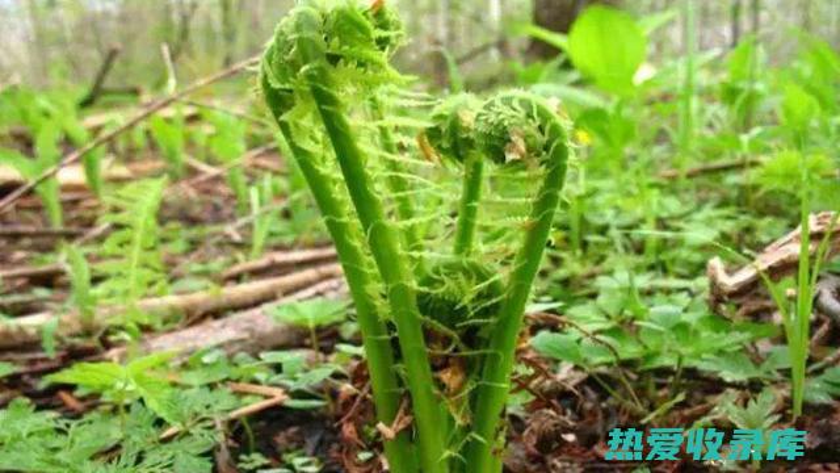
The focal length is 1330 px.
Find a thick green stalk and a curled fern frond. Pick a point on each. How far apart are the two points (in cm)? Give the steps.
Thick green stalk: pixel (400, 191), depth ≈ 68.2 cm
Curled fern frond: pixel (517, 128), depth ≈ 61.7 cm
Offset in the image plane ≈ 6.1 cm
Depth offset = 68.2 − 61.7 = 6.5 cm
Total distance = √(offset in the image plane² + depth offset²) = √(6.1² + 6.5²) = 8.9 cm
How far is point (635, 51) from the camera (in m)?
1.12
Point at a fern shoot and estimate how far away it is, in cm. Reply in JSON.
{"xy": [133, 248], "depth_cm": 96.1}
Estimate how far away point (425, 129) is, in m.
0.65
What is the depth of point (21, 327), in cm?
99.8
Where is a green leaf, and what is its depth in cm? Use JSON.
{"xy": [608, 47], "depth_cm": 112.0}
